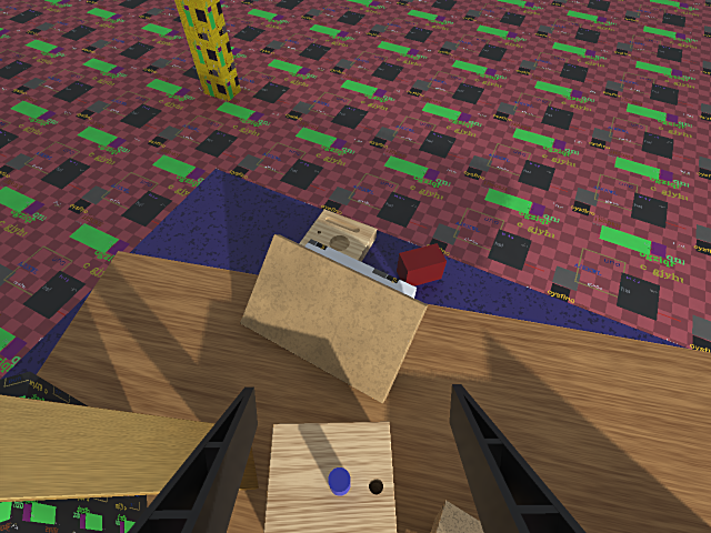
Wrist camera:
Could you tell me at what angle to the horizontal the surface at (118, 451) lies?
62°
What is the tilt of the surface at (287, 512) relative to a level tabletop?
0°
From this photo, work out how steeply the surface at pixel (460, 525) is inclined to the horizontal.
33°
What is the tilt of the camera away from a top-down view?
35°
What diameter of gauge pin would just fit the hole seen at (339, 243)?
2.3 centimeters
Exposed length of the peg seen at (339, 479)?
1.8 centimeters
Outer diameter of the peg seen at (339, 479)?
1.4 centimeters
